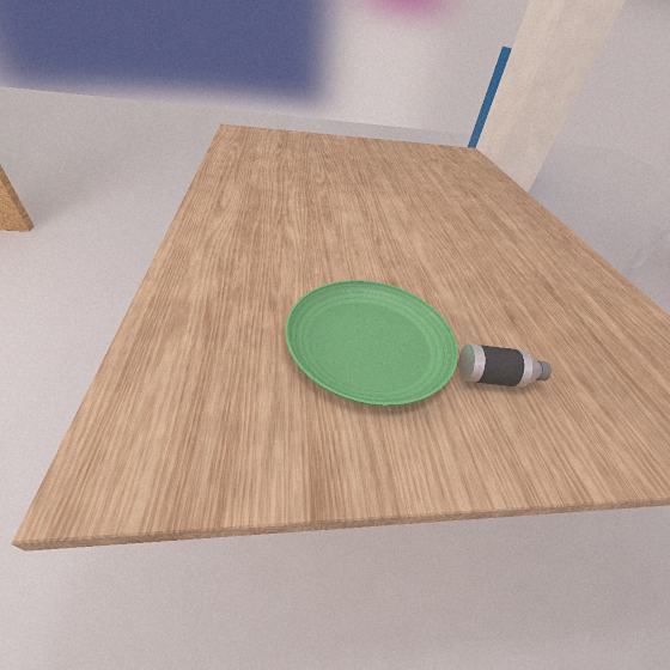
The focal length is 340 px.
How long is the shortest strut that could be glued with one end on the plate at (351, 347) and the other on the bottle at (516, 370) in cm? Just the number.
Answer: 0.6
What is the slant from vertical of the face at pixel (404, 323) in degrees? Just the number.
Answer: 88
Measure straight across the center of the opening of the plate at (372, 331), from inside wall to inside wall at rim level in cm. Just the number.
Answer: 26.9
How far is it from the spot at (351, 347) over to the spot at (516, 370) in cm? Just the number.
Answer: 24.5
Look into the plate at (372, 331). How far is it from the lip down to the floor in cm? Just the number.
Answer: 2.4
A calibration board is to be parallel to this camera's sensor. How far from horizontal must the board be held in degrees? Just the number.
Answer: 46
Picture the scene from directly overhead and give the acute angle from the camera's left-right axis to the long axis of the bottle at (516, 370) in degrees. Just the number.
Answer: 3
